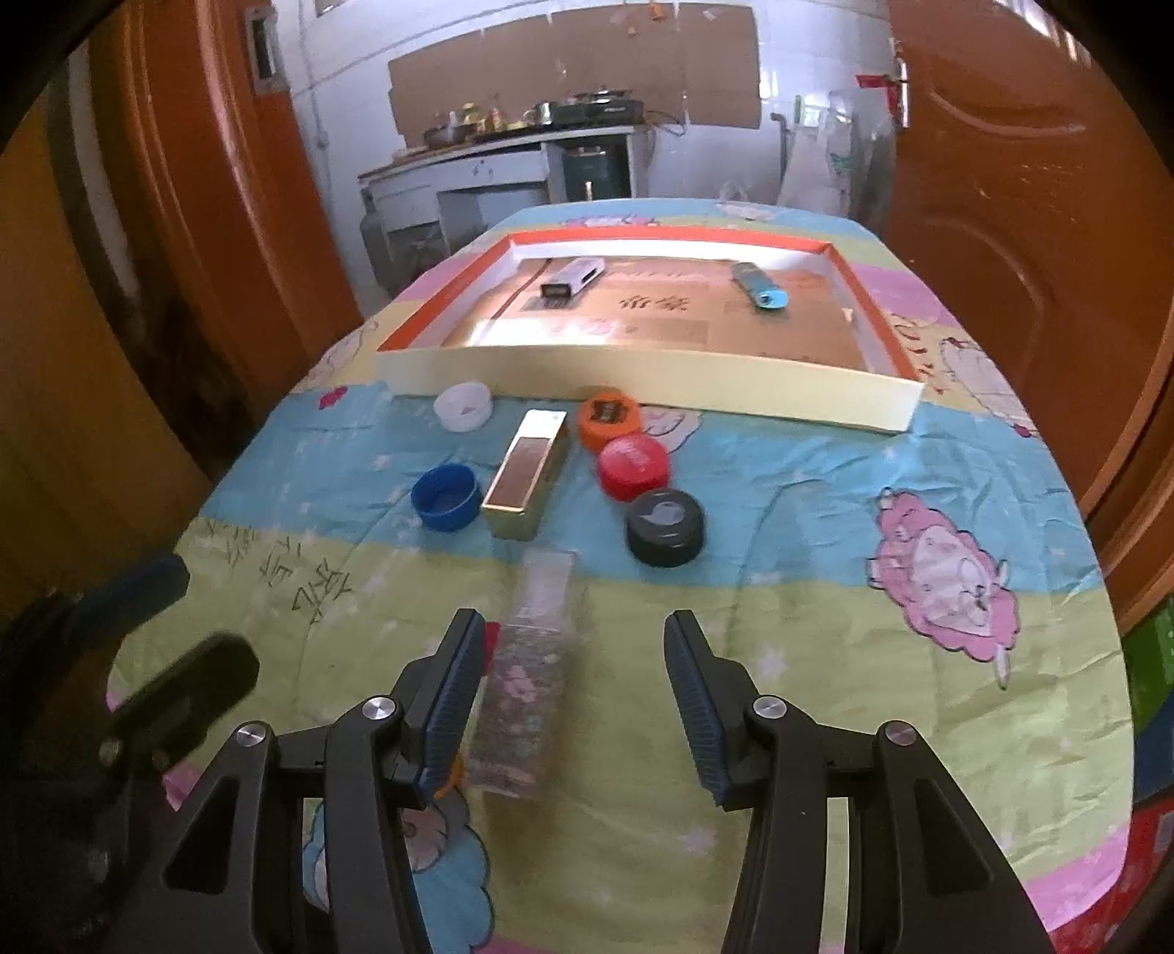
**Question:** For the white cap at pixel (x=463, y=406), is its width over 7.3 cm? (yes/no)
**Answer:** No

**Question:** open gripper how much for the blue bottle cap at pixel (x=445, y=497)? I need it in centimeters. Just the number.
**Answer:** 3.0

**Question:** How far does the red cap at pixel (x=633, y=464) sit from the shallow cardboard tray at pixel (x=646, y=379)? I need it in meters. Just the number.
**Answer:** 0.054

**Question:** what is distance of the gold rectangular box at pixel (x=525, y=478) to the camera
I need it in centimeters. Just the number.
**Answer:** 17.7

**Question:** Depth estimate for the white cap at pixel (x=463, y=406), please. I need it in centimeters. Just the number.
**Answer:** 22.9

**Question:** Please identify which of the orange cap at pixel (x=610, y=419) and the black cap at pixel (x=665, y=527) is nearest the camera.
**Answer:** black cap

